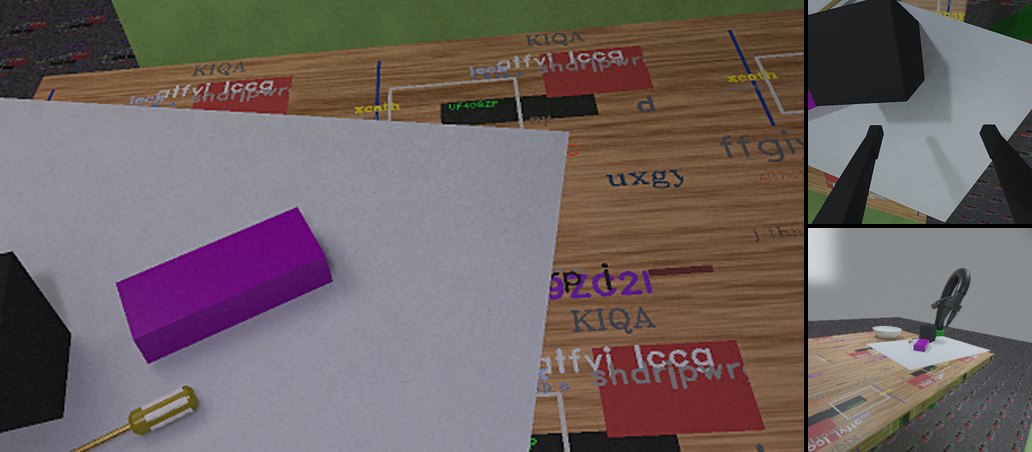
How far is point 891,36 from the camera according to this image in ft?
0.294

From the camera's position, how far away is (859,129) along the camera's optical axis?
243 mm

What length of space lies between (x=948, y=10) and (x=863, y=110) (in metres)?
0.182

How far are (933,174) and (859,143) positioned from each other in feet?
0.488

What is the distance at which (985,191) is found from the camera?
3.470 feet

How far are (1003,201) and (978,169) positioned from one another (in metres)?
1.148

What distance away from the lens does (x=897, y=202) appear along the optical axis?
310mm

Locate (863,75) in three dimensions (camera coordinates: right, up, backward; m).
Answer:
(-0.044, 0.028, -0.104)

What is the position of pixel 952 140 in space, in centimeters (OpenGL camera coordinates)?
(5.1, -4.4, -21.7)

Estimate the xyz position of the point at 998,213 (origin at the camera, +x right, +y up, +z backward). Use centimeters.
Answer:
(63.1, -81.9, -112.5)

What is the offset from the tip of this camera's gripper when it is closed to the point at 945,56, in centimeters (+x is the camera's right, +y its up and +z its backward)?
(2.1, 8.4, -5.0)

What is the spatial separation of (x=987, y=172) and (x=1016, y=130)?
14.54 inches

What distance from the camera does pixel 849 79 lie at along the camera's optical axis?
108 millimetres

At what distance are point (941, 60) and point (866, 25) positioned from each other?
0.104m

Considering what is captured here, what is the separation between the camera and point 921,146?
0.233 meters

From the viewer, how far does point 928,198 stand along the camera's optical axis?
0.927ft

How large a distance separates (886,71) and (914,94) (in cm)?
10.0

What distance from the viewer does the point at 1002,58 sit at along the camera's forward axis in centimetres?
16.1

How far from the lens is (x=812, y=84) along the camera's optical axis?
0.381ft
